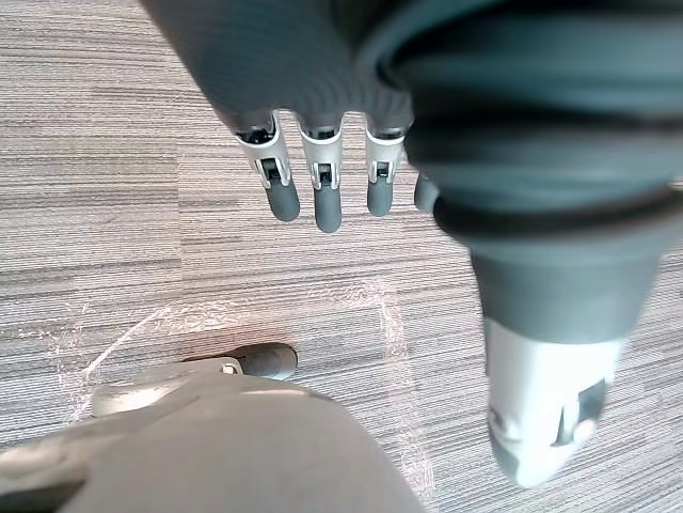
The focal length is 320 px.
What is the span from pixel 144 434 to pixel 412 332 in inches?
20.57

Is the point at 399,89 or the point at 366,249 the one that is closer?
the point at 399,89

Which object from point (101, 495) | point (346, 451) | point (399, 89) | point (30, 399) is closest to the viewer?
point (399, 89)

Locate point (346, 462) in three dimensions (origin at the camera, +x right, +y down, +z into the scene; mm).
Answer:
(-3, 70, 115)

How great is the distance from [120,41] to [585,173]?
0.767m

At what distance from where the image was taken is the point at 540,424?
64 mm

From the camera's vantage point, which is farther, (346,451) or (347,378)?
(347,378)

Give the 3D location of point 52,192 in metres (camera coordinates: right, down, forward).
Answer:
(-0.463, -0.109, 0.488)

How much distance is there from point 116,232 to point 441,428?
0.636 metres

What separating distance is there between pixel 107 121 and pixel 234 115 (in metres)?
0.601

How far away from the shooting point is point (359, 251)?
0.588 m

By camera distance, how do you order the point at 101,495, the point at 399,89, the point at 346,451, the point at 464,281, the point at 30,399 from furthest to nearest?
1. the point at 464,281
2. the point at 30,399
3. the point at 346,451
4. the point at 101,495
5. the point at 399,89

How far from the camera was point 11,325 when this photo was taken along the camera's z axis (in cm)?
45.4

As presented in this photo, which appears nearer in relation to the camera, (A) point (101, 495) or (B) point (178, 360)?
(A) point (101, 495)

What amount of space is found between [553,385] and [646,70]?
52 mm

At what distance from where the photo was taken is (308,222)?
22.53 inches

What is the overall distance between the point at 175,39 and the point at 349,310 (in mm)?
520

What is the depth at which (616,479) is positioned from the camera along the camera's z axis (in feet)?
2.179

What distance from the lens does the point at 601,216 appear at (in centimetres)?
4.4

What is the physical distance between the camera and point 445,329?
609 mm

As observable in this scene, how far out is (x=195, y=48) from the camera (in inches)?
2.40

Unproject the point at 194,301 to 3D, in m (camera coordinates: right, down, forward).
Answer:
(-0.253, 0.059, 0.509)

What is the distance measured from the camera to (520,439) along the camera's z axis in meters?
0.065
